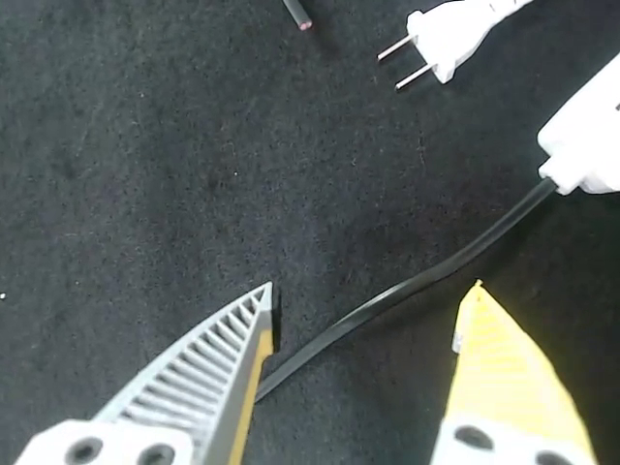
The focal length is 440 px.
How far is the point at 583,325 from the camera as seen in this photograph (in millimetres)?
135

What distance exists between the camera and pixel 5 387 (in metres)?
0.173

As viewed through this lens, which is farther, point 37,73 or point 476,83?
point 37,73

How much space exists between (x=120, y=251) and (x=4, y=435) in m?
0.088

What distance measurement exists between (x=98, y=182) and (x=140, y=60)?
0.051 metres

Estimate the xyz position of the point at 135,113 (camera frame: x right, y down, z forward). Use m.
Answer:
(-0.068, -0.046, 0.171)

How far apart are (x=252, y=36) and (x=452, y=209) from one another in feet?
0.318

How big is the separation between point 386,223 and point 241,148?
2.34 inches

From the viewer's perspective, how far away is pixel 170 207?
6.49 inches

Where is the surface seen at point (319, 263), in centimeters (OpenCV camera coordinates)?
(0.4, 1.1, 15.3)

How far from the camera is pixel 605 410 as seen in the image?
5.17 inches

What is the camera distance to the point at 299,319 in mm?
152

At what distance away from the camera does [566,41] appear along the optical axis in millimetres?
144

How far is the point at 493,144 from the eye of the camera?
0.145m

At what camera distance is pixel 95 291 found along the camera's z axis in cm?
16.8

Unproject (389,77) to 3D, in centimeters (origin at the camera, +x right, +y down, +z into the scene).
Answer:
(2.8, -5.4, 15.3)

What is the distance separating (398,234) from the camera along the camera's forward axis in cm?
14.8

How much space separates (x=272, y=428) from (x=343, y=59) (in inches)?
5.18

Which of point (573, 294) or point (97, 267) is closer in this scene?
point (573, 294)

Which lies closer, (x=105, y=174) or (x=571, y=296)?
(x=571, y=296)

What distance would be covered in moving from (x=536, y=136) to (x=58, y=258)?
180 millimetres
